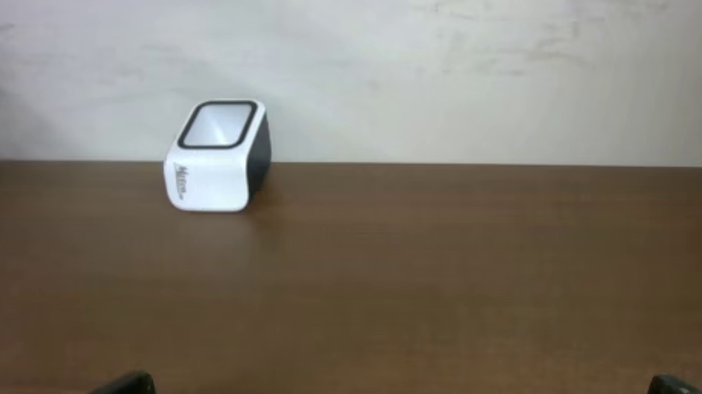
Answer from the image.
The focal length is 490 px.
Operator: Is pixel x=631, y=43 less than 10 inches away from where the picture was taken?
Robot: no
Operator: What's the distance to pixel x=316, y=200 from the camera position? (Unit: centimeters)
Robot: Approximately 55.3 centimeters.
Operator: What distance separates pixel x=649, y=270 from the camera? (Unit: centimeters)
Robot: Maybe 39.0 centimeters.
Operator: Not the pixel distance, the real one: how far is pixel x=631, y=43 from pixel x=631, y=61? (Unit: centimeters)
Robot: Approximately 2.0 centimeters.
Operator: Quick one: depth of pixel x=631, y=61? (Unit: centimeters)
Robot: About 53.3 centimeters from the camera.
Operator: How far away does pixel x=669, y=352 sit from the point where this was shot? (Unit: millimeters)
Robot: Close to 308 millimeters.
